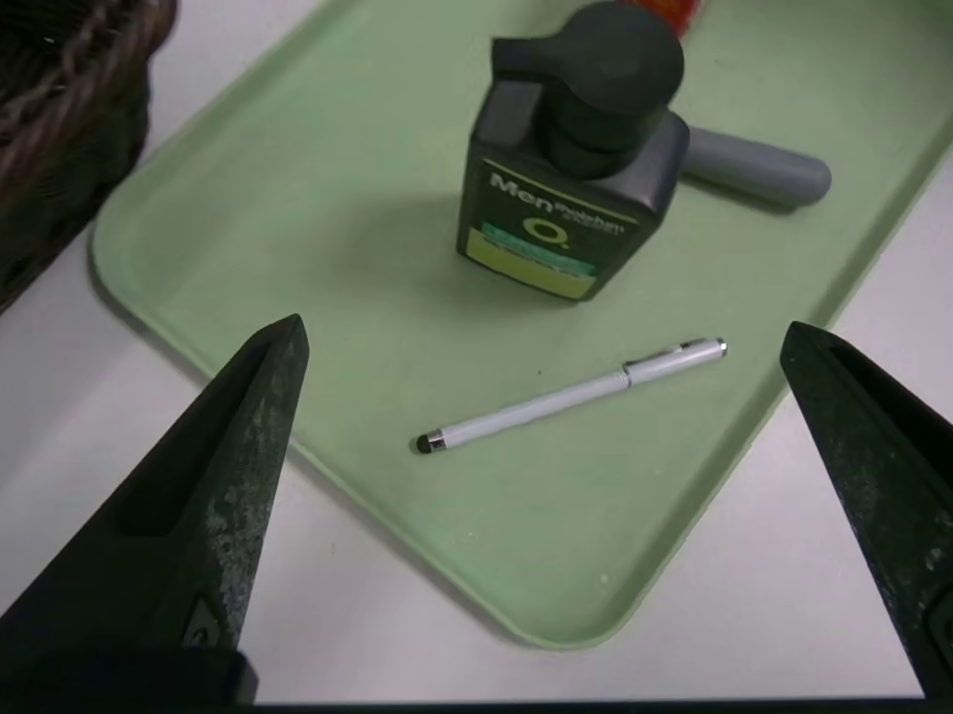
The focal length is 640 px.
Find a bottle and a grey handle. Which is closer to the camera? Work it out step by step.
Bottle: at (581, 137), depth ≈ 16.3 cm
Grey handle: at (774, 175), depth ≈ 28.4 cm
Comparison: 16.3 < 28.4
Answer: bottle
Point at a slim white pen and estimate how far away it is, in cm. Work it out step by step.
Location: (704, 350)
Opposite edges: (416, 446), (725, 343)
Apparent size = √((725 - 416)² + (446 - 343)²) = 326 px
Actual size ≈ 14.0 cm
Depth = focal length · actual size / apparent size = 640 · 14.0 / 326 = 27.5 cm
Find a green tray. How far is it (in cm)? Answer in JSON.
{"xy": [285, 214], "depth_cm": 27.6}
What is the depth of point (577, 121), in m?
0.158
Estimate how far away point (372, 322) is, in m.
0.271
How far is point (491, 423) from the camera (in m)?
0.264
